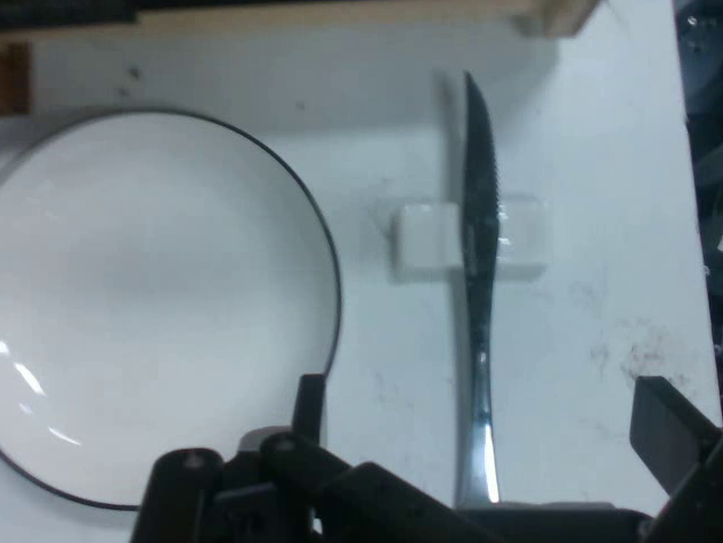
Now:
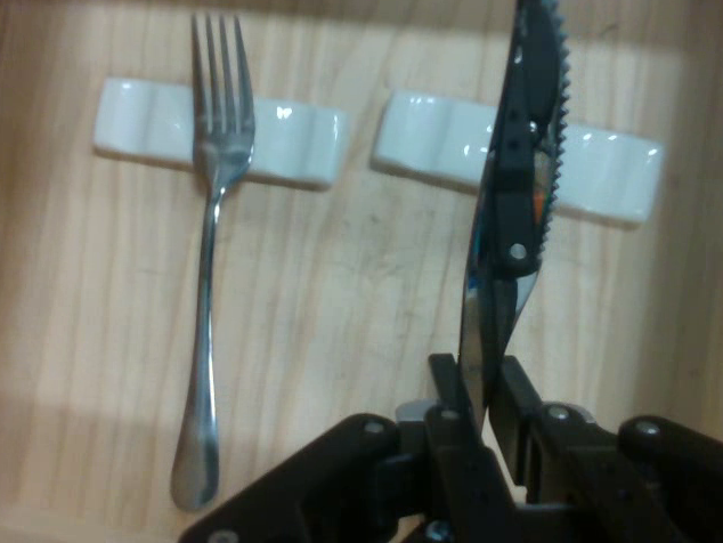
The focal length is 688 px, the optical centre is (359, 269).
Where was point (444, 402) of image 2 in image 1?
on the gripper
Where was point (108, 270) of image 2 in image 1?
out of view
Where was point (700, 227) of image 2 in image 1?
out of view
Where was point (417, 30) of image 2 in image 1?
out of view
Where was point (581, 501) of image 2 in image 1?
on the gripper
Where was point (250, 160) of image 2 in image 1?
out of view
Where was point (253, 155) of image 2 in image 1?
out of view
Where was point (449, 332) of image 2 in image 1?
out of view
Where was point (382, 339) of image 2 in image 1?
out of view
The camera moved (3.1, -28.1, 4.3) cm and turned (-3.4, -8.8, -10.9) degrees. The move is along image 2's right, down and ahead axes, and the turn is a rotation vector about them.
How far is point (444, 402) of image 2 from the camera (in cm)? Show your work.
Same point in image 1: it moves with the camera, so can't triangulate
Estimated depth ≈ 14.7 cm
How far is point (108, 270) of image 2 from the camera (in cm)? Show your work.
Same point in image 1: out of view, so can't triangulate
Estimated depth ≈ 31.6 cm
